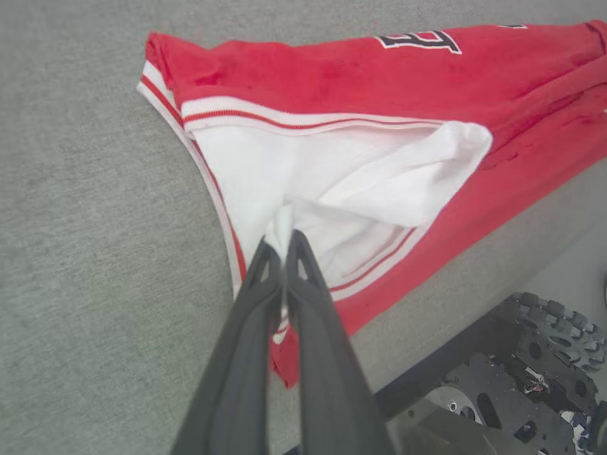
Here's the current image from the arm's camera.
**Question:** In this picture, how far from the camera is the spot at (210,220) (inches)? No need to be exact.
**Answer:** 7

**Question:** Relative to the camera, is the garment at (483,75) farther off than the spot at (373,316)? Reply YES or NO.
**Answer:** YES.

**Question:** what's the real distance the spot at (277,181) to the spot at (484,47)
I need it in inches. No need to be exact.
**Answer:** 8

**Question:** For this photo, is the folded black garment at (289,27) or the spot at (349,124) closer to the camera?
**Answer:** Not found.

